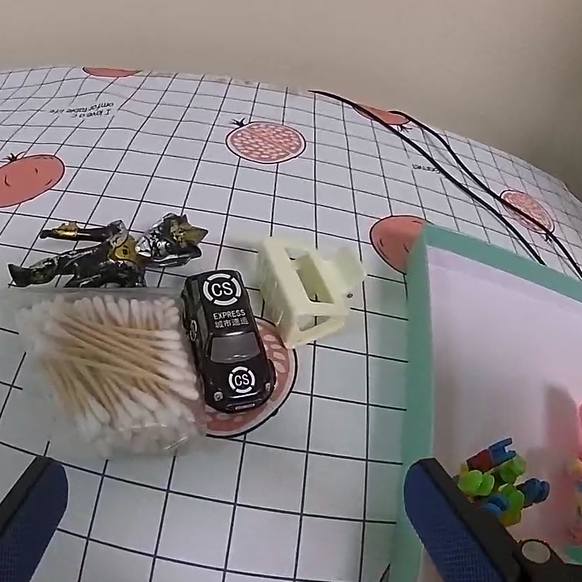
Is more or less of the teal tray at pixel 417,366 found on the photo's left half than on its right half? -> less
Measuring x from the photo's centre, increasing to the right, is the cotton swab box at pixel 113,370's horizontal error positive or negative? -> negative
